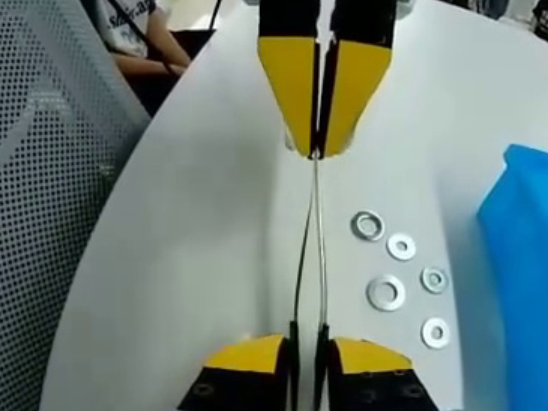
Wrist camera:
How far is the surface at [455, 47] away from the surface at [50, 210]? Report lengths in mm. 486 mm
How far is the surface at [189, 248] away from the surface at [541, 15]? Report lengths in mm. 2476 mm
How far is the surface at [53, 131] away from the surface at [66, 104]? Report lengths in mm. 20 mm
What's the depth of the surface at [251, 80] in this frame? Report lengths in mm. 255 mm
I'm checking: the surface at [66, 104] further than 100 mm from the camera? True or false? true
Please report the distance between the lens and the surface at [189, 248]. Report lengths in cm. 15.8 cm
